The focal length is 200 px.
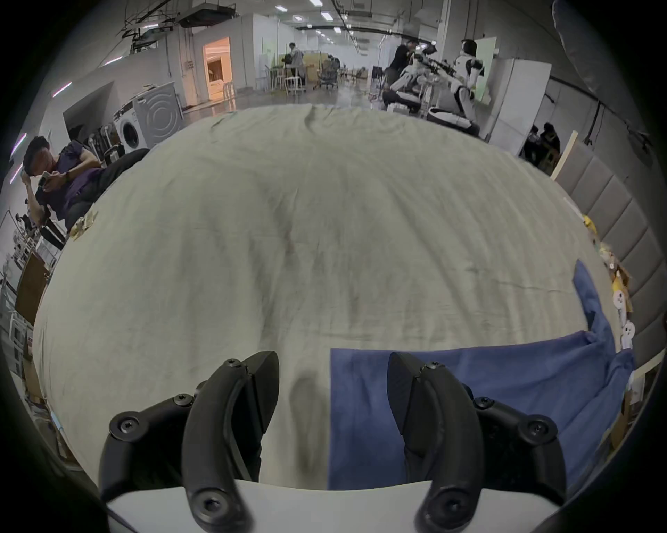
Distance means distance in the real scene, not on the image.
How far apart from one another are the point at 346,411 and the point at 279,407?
45 millimetres

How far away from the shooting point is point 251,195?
0.752 ft

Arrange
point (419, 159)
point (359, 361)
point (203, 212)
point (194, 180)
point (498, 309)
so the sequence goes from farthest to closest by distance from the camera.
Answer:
point (419, 159) → point (194, 180) → point (203, 212) → point (498, 309) → point (359, 361)

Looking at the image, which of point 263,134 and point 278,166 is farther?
point 263,134

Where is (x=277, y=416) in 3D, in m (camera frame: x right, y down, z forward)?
(-0.038, 0.100, 0.105)

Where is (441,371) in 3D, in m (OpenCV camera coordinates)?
(0.049, 0.047, 0.073)

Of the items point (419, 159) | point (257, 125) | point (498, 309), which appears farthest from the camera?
point (257, 125)

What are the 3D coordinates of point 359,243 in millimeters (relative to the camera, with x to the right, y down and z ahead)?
(24, -23, 190)

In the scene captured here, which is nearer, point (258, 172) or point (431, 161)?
point (258, 172)

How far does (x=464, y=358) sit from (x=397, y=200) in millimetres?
194

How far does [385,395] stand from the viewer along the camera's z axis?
0.115 m

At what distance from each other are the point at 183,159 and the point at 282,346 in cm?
47.0

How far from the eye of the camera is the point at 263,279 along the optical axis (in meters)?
0.163

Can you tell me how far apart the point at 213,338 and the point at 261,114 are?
70.4 cm

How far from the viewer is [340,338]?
0.138m

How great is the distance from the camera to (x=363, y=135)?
14.96 inches

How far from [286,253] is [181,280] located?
11.2 centimetres

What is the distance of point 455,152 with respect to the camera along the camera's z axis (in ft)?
1.306

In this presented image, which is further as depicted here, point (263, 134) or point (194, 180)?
point (263, 134)

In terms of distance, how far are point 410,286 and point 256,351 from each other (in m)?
0.136

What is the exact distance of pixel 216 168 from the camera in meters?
0.278

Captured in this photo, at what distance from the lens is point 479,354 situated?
0.127 m

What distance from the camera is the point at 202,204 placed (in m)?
0.222
